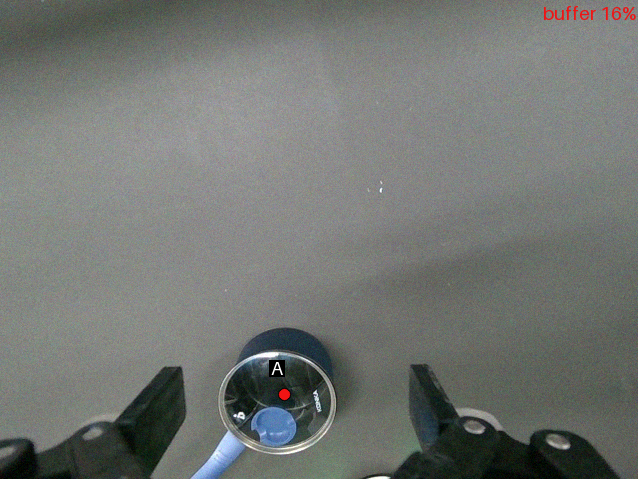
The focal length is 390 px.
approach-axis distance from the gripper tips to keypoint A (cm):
38
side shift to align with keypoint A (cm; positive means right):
-5
